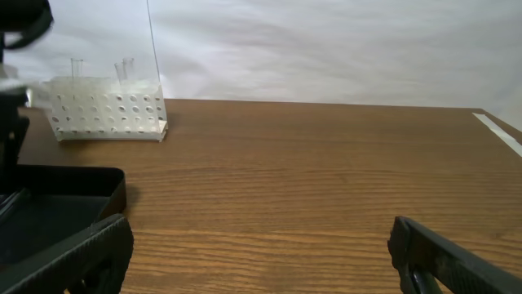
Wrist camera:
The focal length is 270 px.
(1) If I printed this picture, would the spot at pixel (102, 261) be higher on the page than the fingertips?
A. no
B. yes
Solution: A. no
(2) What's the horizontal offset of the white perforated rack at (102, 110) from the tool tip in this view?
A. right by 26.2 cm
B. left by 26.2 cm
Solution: B. left by 26.2 cm
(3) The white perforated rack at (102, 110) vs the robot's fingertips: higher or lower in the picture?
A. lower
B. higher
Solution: B. higher
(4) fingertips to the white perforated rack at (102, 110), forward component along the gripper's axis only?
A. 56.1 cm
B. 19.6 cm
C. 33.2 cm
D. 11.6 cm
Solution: C. 33.2 cm
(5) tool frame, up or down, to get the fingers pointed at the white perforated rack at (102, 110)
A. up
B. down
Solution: B. down
